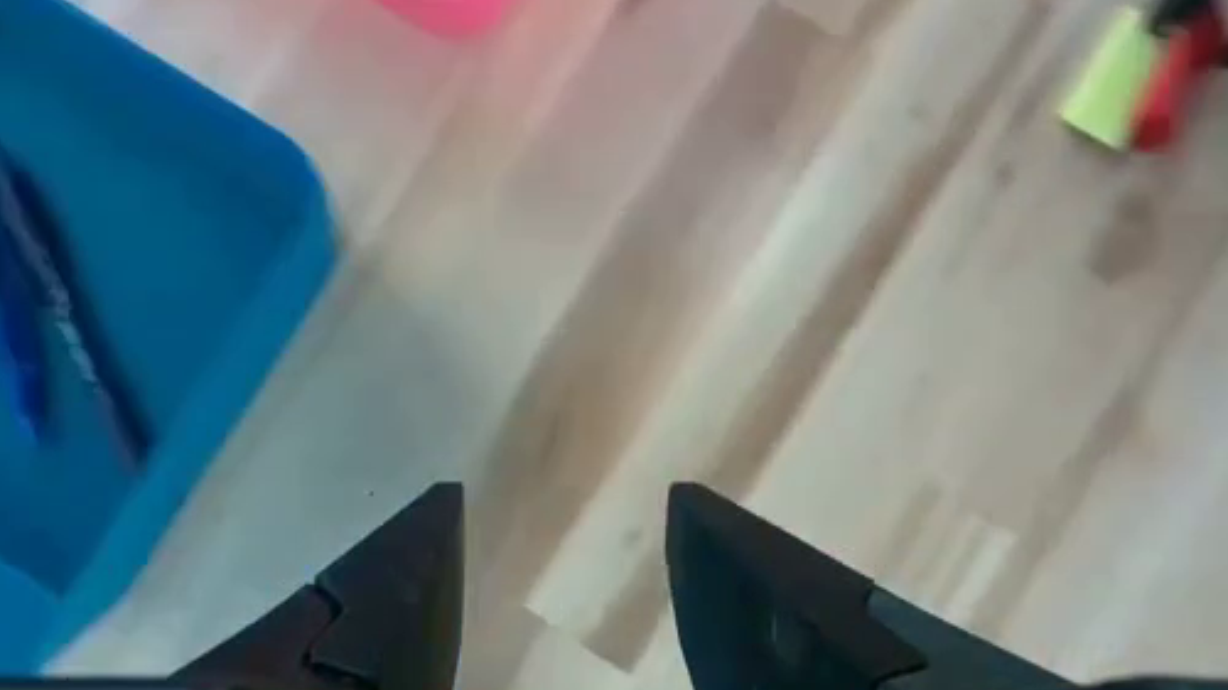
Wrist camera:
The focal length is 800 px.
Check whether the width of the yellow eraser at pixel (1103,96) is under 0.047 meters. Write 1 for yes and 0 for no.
1
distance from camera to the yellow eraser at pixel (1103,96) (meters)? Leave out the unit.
0.279
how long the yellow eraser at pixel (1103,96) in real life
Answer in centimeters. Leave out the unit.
4.4
